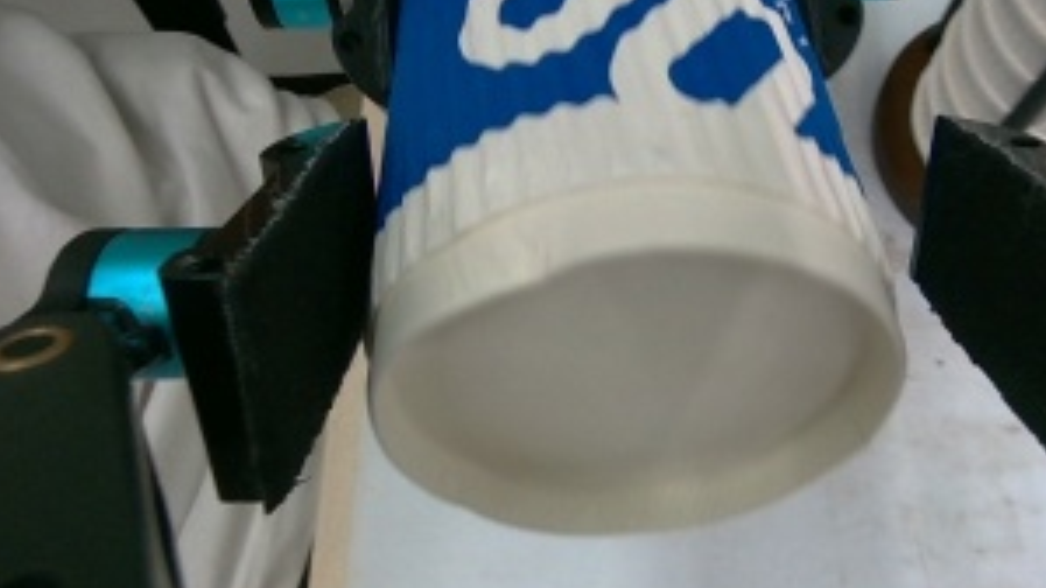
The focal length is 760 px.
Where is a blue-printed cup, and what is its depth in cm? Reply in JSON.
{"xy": [718, 239], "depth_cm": 8.0}
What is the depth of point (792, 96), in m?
0.10
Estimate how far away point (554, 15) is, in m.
0.10
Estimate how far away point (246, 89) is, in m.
0.37
